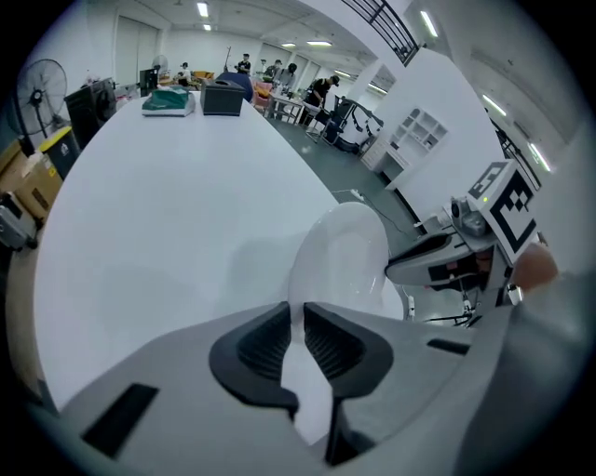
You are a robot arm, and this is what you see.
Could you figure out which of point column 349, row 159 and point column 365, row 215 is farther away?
Point column 349, row 159.
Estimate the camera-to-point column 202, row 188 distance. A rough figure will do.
19 cm.
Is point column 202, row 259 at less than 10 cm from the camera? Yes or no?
No.
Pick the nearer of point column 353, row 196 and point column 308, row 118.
Point column 353, row 196.
